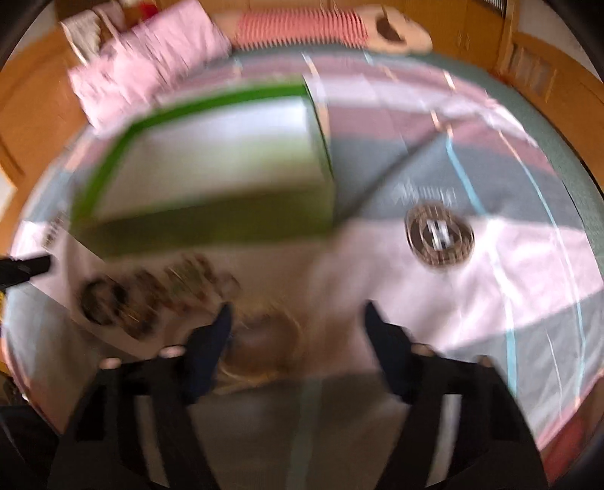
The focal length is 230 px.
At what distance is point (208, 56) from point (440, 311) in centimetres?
88.3

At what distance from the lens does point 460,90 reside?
422mm

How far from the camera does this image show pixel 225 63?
0.543 meters

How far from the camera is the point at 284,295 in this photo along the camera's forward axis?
18.5cm

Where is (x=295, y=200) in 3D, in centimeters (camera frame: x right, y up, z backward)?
(-0.2, 3.2, -16.0)

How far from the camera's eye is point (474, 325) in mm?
153

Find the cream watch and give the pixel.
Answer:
[264, 339]

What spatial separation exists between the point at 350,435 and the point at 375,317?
110 mm

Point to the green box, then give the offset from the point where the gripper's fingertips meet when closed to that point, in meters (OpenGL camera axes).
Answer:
[207,225], offset (-0.074, 0.052, -0.047)

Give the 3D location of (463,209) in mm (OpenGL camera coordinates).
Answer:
(192, 42, -218)

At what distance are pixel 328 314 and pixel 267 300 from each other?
5.0 centimetres

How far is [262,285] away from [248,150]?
184mm

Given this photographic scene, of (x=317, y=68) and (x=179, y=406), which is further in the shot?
(x=317, y=68)

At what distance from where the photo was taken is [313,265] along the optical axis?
197 mm

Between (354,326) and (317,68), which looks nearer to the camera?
(354,326)

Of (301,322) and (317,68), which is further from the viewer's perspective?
(317,68)

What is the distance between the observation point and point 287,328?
0.172 meters

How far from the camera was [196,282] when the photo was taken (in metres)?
0.193

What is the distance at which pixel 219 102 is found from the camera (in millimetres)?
261
